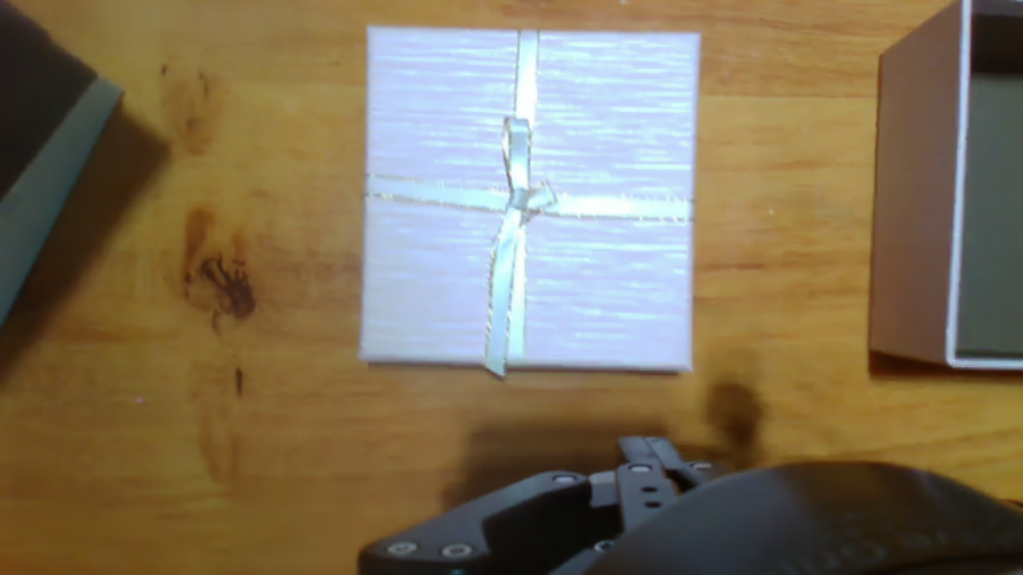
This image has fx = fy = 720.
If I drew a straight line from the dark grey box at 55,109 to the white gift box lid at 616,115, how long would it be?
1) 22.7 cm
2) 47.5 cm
1)
